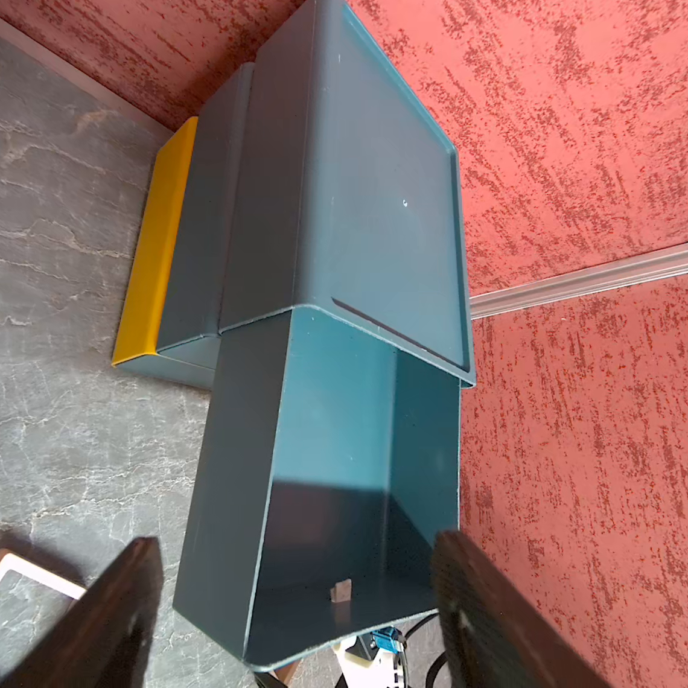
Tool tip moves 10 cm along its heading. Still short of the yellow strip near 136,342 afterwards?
yes
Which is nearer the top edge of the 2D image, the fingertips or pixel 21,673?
the fingertips
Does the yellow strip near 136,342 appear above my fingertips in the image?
yes
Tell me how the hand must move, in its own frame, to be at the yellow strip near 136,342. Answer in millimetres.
left 120; down 60; forward 200
